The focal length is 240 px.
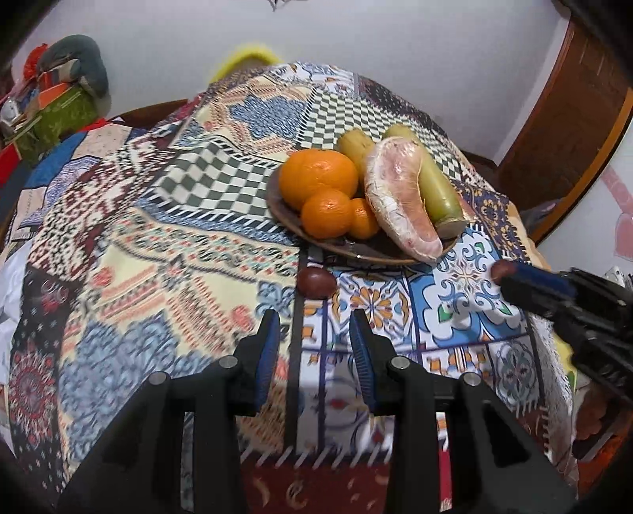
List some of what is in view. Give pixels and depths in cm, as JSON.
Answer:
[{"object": "green stalk", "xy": [436, 188], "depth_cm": 17.5}, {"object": "plate", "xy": [287, 213], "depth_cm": 19.4}, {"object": "patchwork patterned cloth", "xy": [166, 221], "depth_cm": 16.8}]

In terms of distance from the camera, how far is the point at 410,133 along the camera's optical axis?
7.64 inches

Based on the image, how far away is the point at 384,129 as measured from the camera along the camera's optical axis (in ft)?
1.196

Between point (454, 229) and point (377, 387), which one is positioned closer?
point (377, 387)

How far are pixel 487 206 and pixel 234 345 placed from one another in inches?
13.87

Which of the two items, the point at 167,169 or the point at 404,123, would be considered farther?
the point at 404,123

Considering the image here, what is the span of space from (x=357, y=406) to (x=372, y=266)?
4.15 inches

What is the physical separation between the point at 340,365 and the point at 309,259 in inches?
3.13

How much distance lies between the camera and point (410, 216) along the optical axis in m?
0.160

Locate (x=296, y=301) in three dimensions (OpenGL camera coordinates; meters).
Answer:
(-0.014, -0.030, -0.158)

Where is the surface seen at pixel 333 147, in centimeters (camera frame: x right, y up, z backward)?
(2.2, 14.5, -30.4)

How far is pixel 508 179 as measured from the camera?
153.7 cm

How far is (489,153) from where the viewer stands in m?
1.679

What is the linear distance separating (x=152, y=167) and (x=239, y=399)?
0.247m

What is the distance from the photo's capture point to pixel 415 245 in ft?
0.511

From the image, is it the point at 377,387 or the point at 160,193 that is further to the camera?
the point at 160,193

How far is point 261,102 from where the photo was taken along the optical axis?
0.338 meters

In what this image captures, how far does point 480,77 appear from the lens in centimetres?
105.1
